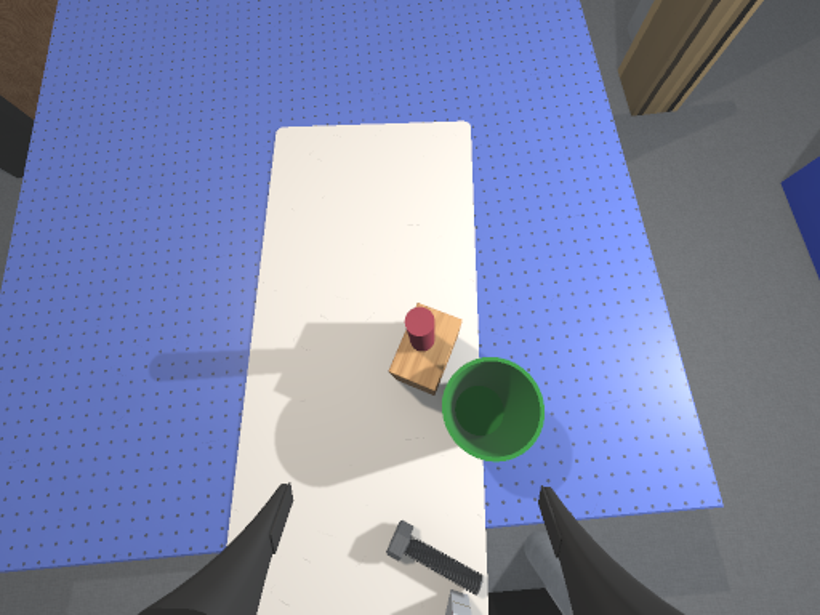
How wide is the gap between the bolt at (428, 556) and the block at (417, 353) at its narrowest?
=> ~11 centimetres
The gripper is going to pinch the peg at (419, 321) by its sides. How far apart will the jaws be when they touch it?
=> ~2 centimetres
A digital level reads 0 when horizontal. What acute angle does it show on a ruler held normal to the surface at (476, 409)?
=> ~90 degrees
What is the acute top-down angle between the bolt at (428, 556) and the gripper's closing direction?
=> ~26 degrees
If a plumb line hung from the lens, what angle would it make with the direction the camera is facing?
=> ~16 degrees
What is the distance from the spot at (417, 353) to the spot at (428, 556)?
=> ~16 centimetres
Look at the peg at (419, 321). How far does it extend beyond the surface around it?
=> ~6 centimetres
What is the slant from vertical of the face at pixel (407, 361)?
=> ~90 degrees
